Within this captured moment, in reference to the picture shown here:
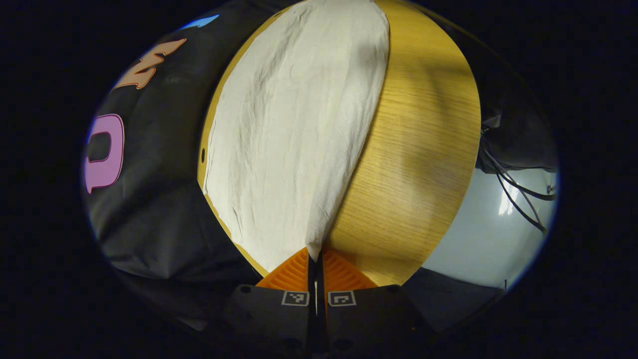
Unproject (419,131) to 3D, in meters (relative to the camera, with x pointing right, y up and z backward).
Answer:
(0.057, 0.033, -0.073)

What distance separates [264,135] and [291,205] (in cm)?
9.4

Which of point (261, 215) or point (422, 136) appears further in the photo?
point (261, 215)

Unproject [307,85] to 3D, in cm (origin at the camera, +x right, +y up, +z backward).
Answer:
(-1.0, 10.2, -12.2)

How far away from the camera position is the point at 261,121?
169 millimetres

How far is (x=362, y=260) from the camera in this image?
10.3 centimetres

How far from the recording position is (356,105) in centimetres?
9.2

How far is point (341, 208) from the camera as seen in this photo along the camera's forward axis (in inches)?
4.42

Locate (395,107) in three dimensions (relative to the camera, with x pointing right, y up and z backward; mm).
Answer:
(47, 52, -79)

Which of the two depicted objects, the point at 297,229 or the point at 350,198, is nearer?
the point at 350,198

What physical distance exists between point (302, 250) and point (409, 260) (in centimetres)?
8.4

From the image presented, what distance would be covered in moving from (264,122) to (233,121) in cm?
11.4

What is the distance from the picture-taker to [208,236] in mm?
564

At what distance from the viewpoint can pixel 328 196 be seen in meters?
0.112

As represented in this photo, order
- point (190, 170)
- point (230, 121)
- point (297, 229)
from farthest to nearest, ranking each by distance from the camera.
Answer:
1. point (190, 170)
2. point (230, 121)
3. point (297, 229)

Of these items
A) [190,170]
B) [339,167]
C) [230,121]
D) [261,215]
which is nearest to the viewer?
[339,167]

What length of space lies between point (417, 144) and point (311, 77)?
115 mm

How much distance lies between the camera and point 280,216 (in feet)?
0.499

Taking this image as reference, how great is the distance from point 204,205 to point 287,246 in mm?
661

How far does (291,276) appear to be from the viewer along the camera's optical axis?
85 mm

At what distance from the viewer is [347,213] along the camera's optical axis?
0.110 meters

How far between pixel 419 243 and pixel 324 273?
64 mm

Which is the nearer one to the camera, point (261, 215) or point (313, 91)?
point (313, 91)
